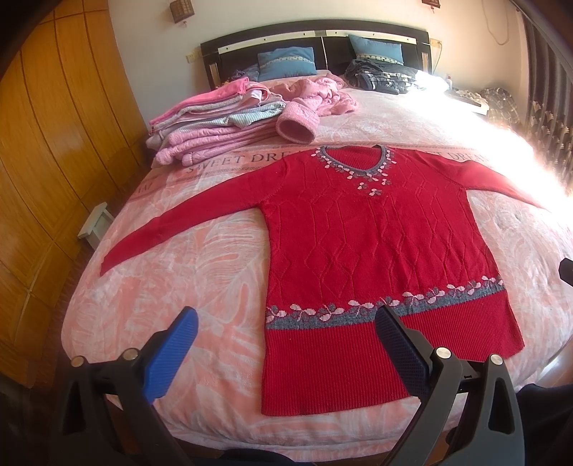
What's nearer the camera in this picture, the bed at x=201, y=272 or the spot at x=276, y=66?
the bed at x=201, y=272
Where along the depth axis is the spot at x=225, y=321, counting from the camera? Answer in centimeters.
about 28.1 cm
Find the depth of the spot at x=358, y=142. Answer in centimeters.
about 55.9 cm
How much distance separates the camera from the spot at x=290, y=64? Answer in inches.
about 45.2 in
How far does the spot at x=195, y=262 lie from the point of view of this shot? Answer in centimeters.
about 35.5 cm
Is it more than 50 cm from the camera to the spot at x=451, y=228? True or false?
false
